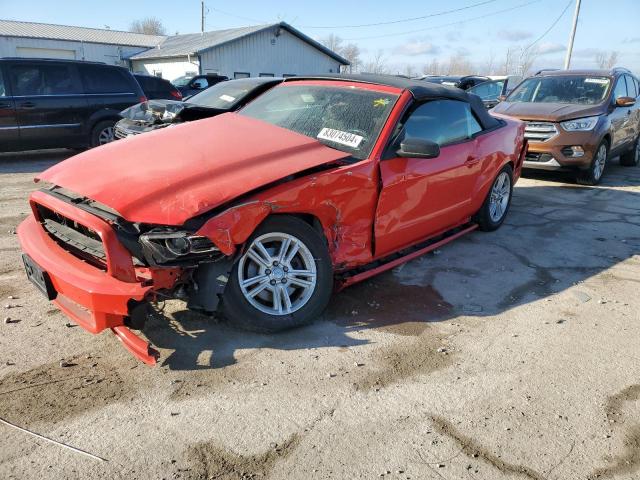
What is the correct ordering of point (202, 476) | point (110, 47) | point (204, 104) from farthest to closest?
point (110, 47), point (204, 104), point (202, 476)

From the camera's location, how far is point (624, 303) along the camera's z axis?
4012 millimetres

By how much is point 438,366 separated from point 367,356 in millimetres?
431

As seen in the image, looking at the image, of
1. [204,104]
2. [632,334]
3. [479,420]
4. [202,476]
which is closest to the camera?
[202,476]

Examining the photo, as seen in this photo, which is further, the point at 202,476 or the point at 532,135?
the point at 532,135

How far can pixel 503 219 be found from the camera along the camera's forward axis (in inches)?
230

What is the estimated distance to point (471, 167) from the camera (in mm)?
4699

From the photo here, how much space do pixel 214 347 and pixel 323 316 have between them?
2.72 feet

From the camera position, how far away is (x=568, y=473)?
87.5 inches

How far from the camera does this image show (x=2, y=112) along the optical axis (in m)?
8.32

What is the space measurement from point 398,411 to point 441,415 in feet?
0.72

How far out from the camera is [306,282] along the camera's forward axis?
3.29m

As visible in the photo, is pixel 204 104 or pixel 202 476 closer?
pixel 202 476

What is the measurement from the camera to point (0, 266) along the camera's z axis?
416cm

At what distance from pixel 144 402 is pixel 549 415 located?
6.91 ft

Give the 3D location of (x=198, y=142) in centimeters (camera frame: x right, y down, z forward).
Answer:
(-86, -69, 353)

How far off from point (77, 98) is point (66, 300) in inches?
297

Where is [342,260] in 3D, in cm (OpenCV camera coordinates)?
(16, 14, 351)

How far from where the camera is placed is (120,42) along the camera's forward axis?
35969 mm

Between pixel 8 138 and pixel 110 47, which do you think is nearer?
pixel 8 138

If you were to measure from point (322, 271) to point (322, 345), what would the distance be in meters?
0.48

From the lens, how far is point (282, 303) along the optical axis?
10.7 ft

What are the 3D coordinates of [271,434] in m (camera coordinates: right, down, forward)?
(-0.23, 0.93, 2.39)
